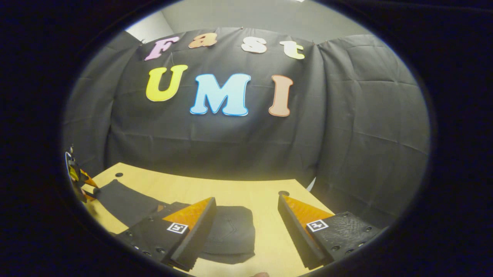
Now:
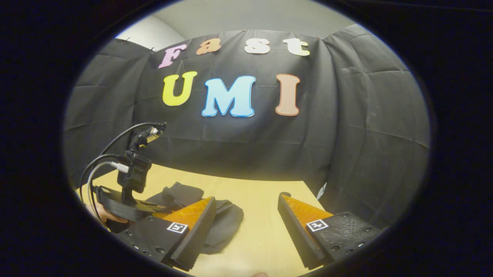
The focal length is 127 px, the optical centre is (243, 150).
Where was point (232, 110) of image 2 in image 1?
[224, 108]
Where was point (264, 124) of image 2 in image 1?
[257, 123]
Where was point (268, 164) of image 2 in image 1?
[259, 164]
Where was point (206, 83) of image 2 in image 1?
[197, 78]
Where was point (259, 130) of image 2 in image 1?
[251, 130]
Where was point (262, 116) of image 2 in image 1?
[255, 116]
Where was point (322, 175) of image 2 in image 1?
[310, 173]
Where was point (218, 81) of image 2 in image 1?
[211, 77]
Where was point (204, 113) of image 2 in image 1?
[193, 110]
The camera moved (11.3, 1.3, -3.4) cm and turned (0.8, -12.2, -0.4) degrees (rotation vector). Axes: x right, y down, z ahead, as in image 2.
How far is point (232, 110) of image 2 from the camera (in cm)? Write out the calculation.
Same point in image 1: (224, 108)
Lens distortion: too large to triangulate
Depth by eye ≈ 76.9 cm
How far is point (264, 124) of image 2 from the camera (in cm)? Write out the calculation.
Same point in image 1: (257, 123)
Lens distortion: too large to triangulate
Depth by eye ≈ 76.5 cm
